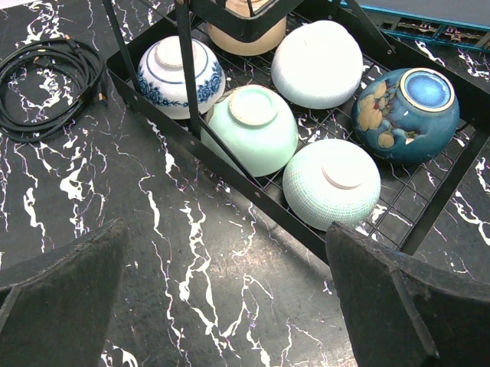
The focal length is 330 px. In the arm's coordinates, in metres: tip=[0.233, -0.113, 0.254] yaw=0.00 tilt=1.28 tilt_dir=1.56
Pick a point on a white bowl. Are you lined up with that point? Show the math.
White bowl: at (318, 64)
Where the gripper would land if it went straight down: (223, 286)
Gap right in the image ≈ 0.110 m
Gap up in the image ≈ 0.245 m
Image right, in the arm's axes = (cos(yaw), sin(yaw)) = (cos(0.00), sin(0.00)) = (1.000, 0.000)
Image up, in the arm's axes = (-sin(yaw), cos(yaw)) = (0.000, 1.000)
Move = gap right * image right + gap up * image up = 0.110 * (1.000, 0.000) + 0.245 * (0.000, 1.000) = (0.110, 0.245) m
Target = tip + move = (0.233, -0.113) + (0.110, 0.245) = (0.343, 0.132) m
Distance to move = sqrt(0.110^2 + 0.245^2) = 0.269 m
Lined up (within 0.02 m)? 0.269 >= 0.02, so no
